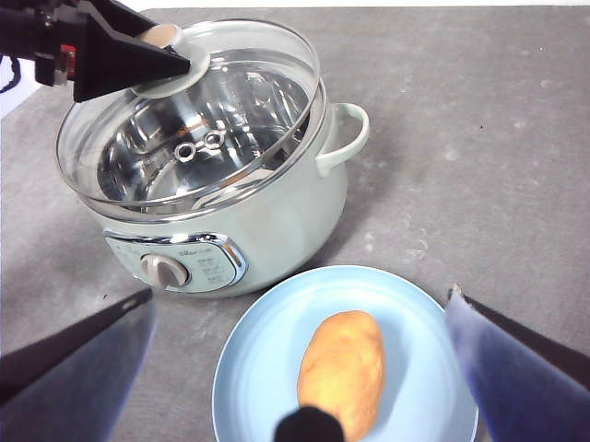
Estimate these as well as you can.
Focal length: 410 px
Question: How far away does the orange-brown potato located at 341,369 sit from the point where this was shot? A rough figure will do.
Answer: The orange-brown potato located at 341,369 sits about 28 cm away.

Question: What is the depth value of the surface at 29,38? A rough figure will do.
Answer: Looks like 29 cm.

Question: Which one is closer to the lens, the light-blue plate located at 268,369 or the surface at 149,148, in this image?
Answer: The light-blue plate located at 268,369 is closer to the camera.

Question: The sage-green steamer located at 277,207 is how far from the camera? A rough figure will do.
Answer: The camera is 33 cm from the sage-green steamer located at 277,207.

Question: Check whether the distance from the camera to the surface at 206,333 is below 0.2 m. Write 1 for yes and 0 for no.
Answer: 0

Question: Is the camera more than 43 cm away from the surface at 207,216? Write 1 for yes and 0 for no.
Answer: 0

